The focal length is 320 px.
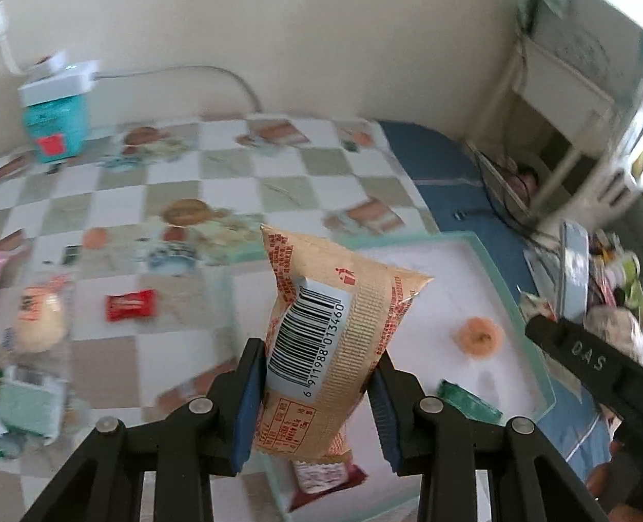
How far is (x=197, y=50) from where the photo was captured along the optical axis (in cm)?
33.6

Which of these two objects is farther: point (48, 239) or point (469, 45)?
point (469, 45)

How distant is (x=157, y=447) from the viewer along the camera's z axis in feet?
0.201

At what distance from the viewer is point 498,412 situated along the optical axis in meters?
0.230

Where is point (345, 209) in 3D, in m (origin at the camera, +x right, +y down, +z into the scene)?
(0.028, -0.060, 0.366)

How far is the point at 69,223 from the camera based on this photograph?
0.262m

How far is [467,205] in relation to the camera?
1.455 ft

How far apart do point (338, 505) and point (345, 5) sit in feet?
1.871

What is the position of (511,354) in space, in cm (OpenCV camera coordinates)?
(21.9, 10.5, 30.2)

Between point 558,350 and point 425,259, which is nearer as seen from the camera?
point 558,350

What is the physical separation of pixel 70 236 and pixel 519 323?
1.644 ft

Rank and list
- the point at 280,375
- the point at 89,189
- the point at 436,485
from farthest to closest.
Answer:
the point at 89,189
the point at 280,375
the point at 436,485

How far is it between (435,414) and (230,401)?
0.178 feet

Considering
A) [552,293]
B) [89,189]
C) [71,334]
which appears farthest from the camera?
[552,293]

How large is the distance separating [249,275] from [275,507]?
0.660 feet

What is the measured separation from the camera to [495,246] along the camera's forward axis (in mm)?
408

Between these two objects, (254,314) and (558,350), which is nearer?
(558,350)

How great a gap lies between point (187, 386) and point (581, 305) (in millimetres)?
495

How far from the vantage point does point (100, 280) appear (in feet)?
0.791

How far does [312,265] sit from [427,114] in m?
0.578

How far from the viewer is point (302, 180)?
0.379m

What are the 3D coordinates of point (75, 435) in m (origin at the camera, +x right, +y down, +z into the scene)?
(-0.191, 0.136, 0.160)

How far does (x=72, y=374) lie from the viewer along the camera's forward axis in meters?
0.187
